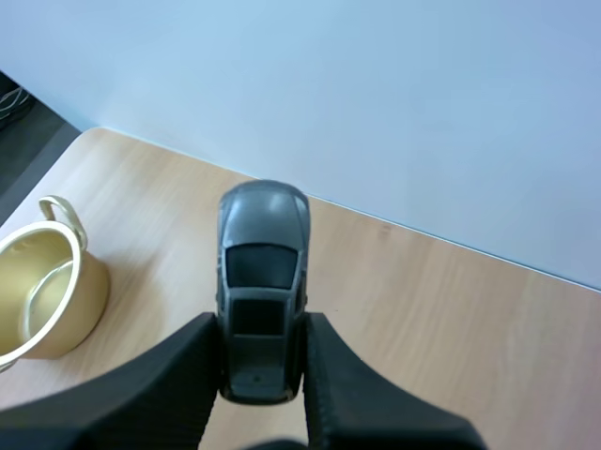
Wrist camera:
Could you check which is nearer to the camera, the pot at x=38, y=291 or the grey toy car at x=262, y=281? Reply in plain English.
Between the pot at x=38, y=291 and the grey toy car at x=262, y=281, the one more in the foreground is the grey toy car.
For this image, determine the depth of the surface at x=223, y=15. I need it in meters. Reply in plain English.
The range from the camera to the surface at x=223, y=15 is 0.210 meters.
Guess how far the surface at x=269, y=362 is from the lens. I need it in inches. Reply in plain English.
The distance from the camera to the surface at x=269, y=362 is 4.1 inches.
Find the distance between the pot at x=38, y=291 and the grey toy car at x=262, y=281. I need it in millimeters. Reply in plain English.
Between the pot at x=38, y=291 and the grey toy car at x=262, y=281, the distance is 486 millimeters.
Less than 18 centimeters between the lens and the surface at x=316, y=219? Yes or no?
No
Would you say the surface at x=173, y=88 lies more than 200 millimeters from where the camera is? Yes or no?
Yes
